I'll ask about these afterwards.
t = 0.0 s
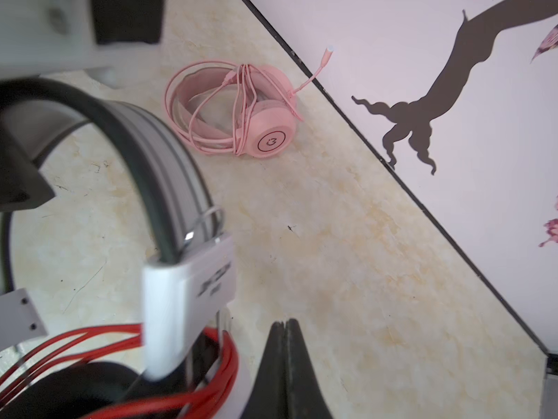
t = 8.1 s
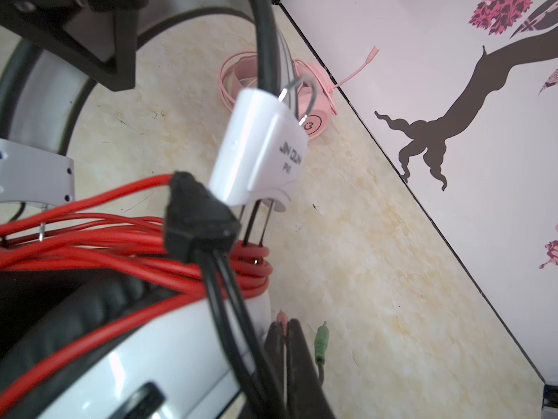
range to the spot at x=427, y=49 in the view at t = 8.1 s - 49cm
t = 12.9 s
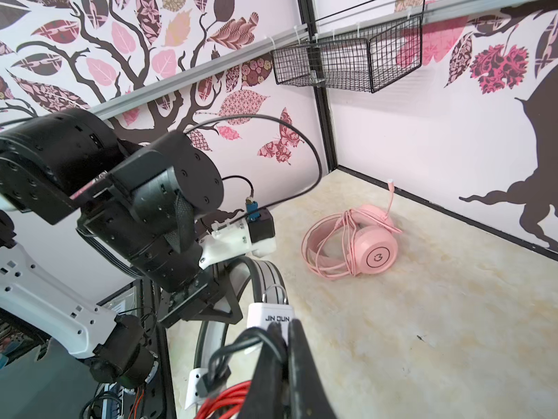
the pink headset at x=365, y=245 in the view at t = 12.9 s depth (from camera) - 47cm
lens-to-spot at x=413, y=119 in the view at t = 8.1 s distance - 56cm
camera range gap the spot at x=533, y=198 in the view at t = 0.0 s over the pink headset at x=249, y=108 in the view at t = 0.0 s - 8cm
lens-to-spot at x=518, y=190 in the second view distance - 47cm
